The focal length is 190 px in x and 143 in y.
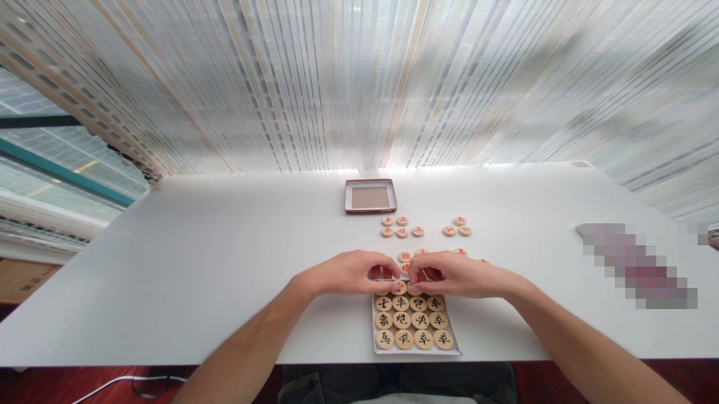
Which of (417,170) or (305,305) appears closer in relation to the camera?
(305,305)

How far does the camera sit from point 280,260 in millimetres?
375

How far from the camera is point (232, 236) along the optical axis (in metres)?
0.395

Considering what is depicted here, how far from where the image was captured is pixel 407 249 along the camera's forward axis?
36.3 cm

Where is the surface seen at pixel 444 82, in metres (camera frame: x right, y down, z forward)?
(0.145, -0.270, 0.319)

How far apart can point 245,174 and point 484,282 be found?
63.7 cm

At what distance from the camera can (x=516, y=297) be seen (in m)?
0.227

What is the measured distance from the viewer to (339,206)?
0.434 meters

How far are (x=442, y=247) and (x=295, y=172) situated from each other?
46.1cm

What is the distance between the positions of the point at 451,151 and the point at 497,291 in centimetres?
41.9

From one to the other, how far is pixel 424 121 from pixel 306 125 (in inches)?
9.95

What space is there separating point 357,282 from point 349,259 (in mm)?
41

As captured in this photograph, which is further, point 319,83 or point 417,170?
point 417,170

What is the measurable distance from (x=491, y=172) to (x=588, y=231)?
26.0cm

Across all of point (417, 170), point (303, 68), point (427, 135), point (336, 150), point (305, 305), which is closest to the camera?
point (305, 305)

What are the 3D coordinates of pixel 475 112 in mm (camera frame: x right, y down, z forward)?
(239, -244, 382)

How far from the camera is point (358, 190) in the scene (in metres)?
0.486

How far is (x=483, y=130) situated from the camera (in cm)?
43.7

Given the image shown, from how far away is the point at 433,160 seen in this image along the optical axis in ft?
1.750

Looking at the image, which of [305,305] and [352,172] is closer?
[305,305]

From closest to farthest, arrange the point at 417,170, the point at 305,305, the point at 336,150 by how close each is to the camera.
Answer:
the point at 305,305 → the point at 336,150 → the point at 417,170

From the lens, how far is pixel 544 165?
1.760ft

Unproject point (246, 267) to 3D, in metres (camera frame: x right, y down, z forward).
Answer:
(-0.220, 0.170, 0.376)
